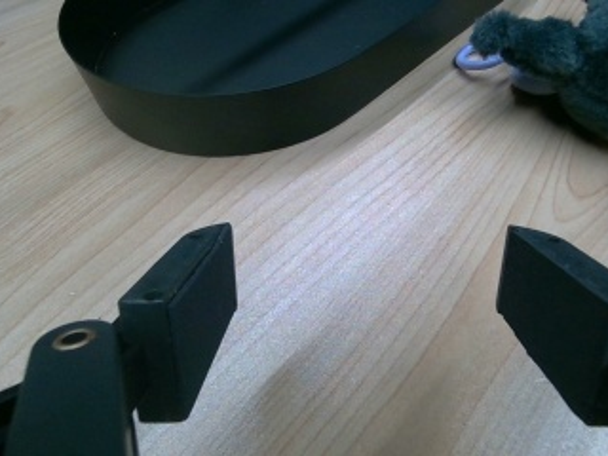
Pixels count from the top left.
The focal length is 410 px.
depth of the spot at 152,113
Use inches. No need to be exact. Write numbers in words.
six inches
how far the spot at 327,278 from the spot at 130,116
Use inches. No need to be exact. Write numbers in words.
four inches
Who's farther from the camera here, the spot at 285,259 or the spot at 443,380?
the spot at 285,259
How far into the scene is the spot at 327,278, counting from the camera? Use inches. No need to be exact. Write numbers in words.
five inches
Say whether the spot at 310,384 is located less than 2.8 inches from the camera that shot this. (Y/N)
N
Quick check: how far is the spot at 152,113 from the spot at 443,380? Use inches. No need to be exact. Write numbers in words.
six inches
